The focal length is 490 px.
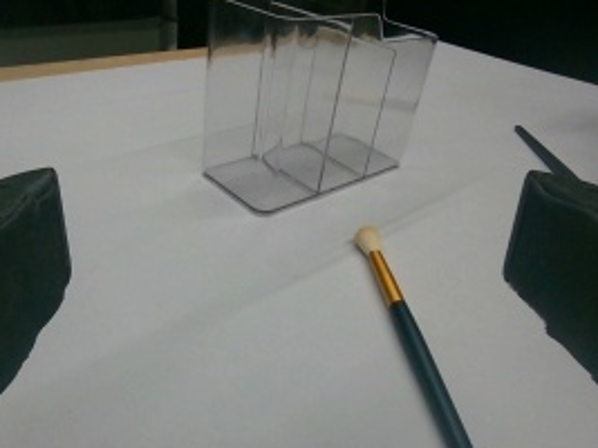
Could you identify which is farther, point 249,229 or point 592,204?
point 249,229

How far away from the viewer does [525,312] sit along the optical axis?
23.0 cm

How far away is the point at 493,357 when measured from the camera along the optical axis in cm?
20.1

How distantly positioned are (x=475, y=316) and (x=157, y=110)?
10.74 inches

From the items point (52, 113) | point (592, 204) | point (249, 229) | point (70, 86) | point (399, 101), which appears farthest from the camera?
point (70, 86)

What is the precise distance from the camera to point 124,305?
0.625 ft

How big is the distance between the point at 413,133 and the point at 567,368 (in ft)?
0.801

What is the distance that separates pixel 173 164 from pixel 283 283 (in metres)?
0.126

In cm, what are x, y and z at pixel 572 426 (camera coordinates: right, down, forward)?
(9.4, 7.0, 17.9)

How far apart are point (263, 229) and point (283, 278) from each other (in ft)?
0.132

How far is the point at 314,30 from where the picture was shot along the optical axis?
0.218 meters

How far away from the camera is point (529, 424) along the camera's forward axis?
0.578 feet

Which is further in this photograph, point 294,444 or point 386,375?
point 386,375

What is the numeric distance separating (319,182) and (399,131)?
2.84 inches

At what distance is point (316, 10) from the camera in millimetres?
291

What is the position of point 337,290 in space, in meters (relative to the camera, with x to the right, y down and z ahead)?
(0.016, 0.029, 0.221)

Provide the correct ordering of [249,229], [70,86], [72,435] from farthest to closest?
[70,86] > [249,229] > [72,435]

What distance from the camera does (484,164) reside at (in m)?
0.372

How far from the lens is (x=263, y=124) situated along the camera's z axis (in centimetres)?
23.8

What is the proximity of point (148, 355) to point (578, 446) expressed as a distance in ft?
0.490

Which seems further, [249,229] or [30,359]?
[249,229]

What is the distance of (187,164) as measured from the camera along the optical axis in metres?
0.303

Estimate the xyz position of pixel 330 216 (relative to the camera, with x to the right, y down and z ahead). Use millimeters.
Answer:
(17, -5, 276)
